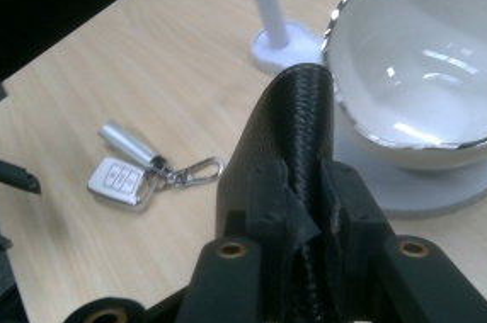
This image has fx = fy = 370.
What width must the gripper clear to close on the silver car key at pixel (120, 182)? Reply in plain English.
My estimate is 1.5 inches.
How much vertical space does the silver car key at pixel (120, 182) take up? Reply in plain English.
I'd say 0.7 inches.
